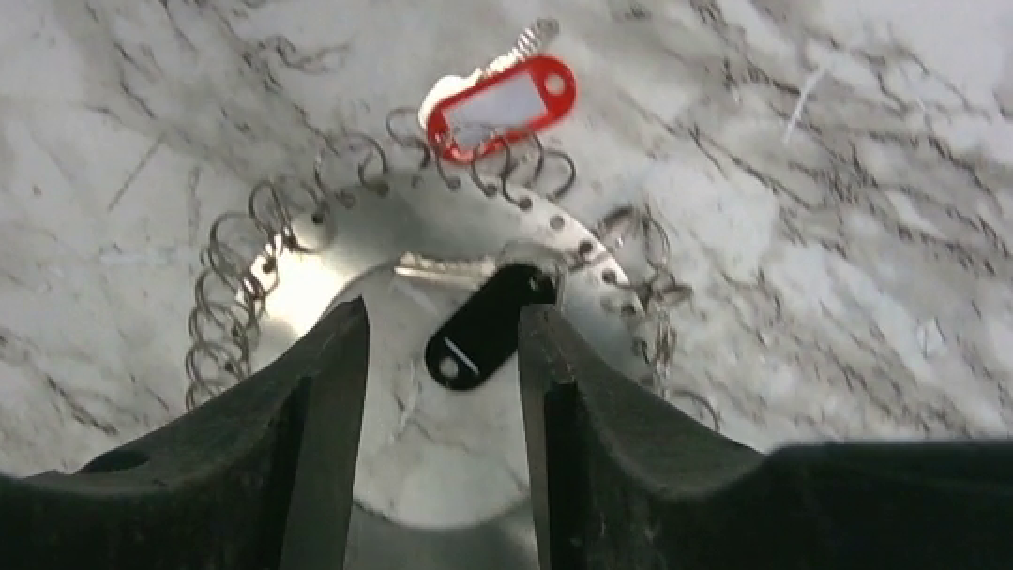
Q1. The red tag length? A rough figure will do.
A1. 5 cm

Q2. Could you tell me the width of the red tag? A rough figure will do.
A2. 2 cm

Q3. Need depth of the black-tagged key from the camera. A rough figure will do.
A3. 23 cm

